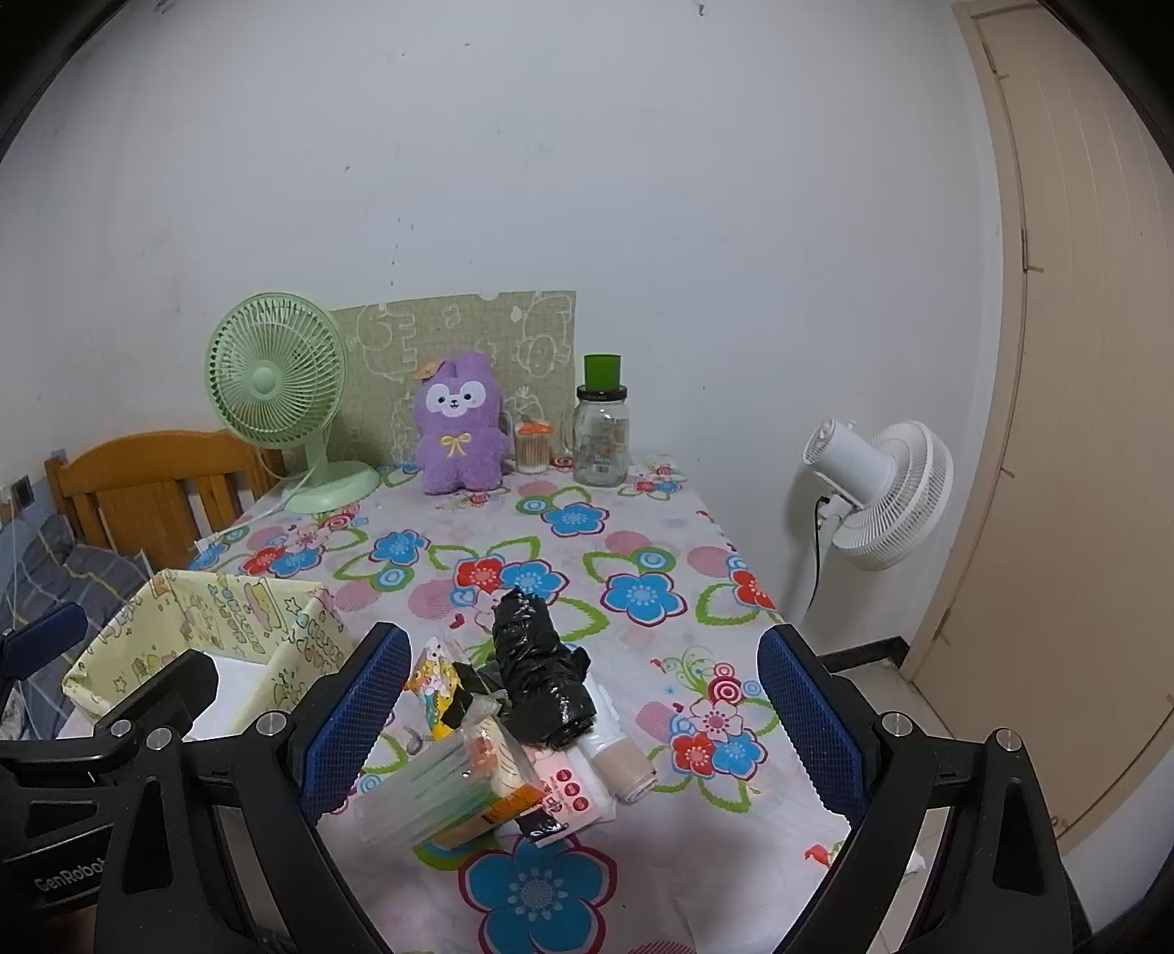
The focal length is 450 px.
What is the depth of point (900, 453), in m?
0.639
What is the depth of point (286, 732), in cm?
6.3
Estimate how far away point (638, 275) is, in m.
0.664
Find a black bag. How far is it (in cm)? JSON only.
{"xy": [540, 679], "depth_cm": 24.0}
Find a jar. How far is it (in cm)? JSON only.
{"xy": [602, 437], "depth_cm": 62.7}
